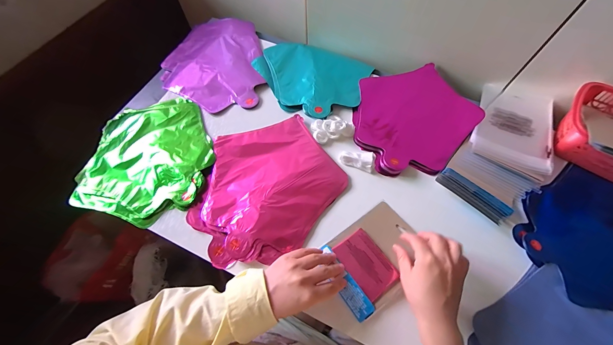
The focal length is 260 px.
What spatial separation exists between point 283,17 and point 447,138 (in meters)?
1.013

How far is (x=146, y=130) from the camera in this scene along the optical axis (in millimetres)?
522

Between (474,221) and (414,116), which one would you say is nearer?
(474,221)

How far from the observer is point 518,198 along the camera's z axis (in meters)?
0.435

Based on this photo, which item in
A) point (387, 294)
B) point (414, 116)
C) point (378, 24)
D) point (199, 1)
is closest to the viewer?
point (387, 294)

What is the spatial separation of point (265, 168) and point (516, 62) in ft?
1.907

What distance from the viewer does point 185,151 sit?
0.489 metres

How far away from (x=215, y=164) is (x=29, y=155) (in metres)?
0.539

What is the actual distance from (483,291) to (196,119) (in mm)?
579

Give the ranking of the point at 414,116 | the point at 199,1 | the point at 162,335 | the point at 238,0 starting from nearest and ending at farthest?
the point at 162,335 < the point at 414,116 < the point at 199,1 < the point at 238,0

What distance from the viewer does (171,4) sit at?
32.43 inches

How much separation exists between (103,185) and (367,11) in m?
0.645

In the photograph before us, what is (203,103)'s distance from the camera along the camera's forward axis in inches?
21.82

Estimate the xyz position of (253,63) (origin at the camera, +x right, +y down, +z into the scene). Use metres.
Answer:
(-0.121, -0.246, 0.590)

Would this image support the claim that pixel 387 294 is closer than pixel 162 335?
No

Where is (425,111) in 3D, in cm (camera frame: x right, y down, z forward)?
(23.5, -12.0, 51.2)

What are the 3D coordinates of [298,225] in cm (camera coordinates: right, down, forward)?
(-1.3, 8.6, 42.6)

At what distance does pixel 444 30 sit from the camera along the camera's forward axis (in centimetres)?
60.0

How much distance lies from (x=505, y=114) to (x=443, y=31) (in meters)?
0.241

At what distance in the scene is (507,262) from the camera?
397 mm

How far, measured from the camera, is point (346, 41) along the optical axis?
631mm

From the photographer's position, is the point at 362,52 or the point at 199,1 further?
the point at 199,1

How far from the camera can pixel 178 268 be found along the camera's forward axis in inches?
35.80
